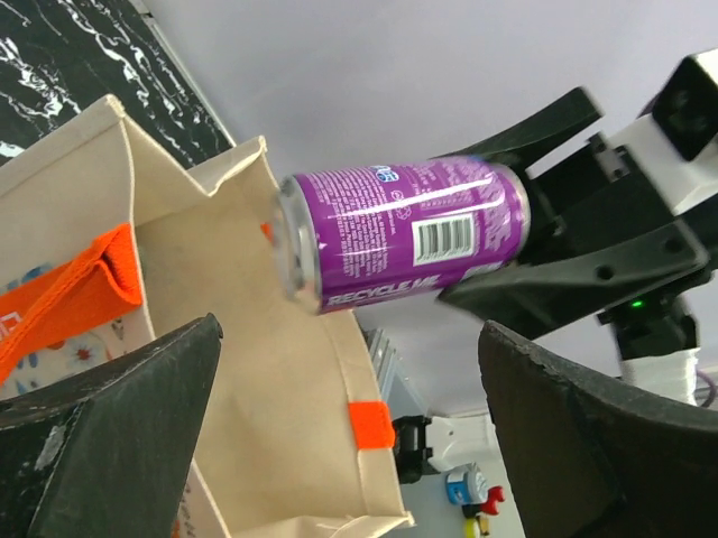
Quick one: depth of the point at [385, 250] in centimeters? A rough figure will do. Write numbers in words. Eighteen centimetres.
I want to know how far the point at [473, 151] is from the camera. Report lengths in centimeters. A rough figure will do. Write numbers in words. Twenty-five centimetres.
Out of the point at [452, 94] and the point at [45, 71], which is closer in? The point at [45, 71].
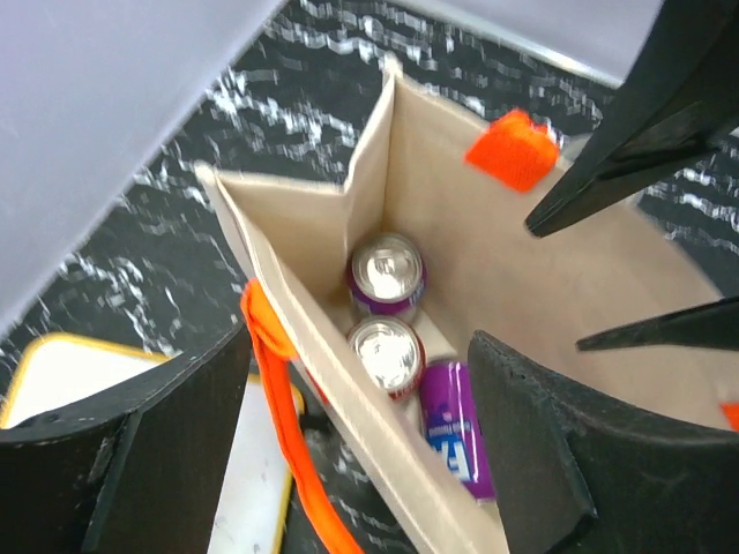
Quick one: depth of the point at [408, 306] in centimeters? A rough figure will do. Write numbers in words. Thirty-six centimetres.
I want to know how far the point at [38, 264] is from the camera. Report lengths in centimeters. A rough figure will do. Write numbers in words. Forty-six centimetres.
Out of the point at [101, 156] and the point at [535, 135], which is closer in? The point at [535, 135].
